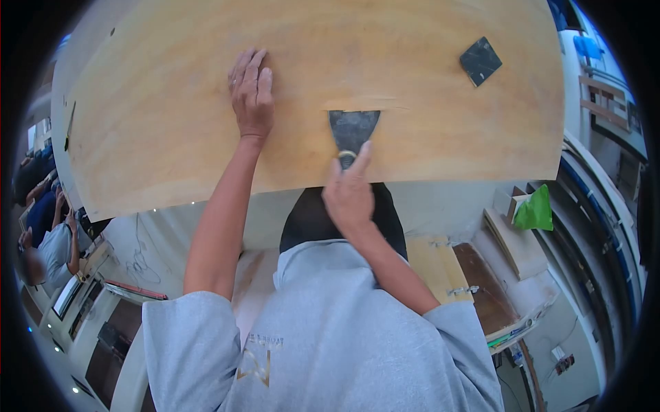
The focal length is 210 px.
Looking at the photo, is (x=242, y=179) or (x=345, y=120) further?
(x=345, y=120)

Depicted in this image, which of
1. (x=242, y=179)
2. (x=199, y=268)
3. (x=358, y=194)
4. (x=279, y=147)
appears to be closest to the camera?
(x=199, y=268)

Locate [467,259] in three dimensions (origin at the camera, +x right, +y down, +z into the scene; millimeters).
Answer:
(990, 315, 1302)

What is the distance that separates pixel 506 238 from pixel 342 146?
1435 millimetres

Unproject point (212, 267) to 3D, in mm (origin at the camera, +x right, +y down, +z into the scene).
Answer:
(-166, 69, 248)

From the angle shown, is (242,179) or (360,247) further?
(360,247)

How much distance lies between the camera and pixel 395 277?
0.345m

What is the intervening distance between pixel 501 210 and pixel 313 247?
1453mm

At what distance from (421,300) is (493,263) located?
138.6 centimetres

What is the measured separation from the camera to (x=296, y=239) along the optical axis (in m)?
0.567

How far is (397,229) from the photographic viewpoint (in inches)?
25.13

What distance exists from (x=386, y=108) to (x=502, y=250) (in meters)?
1.486

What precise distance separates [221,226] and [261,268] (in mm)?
1242

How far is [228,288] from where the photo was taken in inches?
10.29

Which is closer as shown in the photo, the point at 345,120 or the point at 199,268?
the point at 199,268

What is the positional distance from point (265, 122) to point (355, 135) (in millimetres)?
160

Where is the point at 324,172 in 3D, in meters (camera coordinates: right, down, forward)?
(-0.018, -0.085, 0.403)

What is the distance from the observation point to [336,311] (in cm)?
26.8

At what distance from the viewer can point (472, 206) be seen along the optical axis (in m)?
1.384

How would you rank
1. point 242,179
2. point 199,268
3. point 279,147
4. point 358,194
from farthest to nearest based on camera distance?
point 279,147, point 358,194, point 242,179, point 199,268

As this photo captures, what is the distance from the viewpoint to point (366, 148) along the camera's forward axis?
35.1cm

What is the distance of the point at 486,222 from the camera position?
130.7 centimetres

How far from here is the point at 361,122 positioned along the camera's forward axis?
349 millimetres
